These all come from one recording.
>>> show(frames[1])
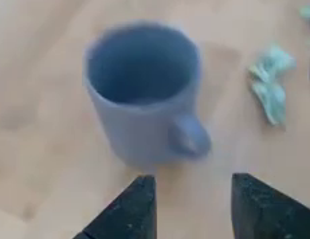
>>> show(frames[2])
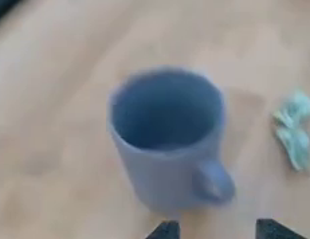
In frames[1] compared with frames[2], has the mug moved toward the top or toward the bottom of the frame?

toward the top

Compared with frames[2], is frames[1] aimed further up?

no

